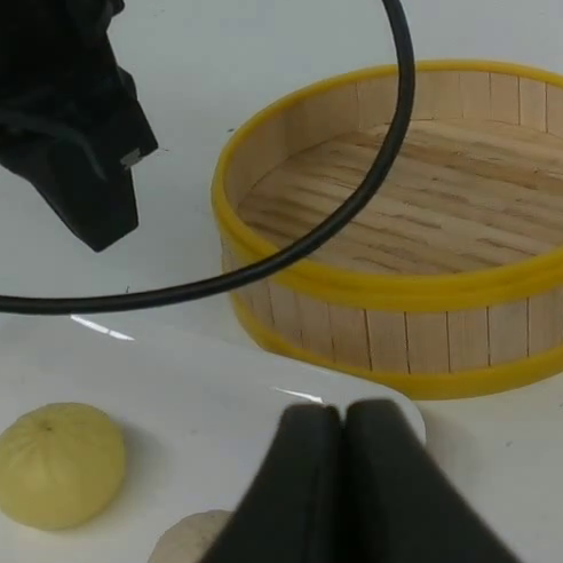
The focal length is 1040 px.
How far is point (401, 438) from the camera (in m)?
0.10
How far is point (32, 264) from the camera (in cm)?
61.3
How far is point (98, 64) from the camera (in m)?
0.34
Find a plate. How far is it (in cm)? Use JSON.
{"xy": [196, 394], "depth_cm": 49.0}
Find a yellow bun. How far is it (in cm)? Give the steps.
Location: (58, 457)
Endpoints: (56, 404), (56, 529)
Span in the image = 529 - 404 = 125 px
Physical span ~ 5.0 cm
Distance from the camera = focal length * physical span / span in the image = 1040 * 5.0 / 125 = 41.6 cm
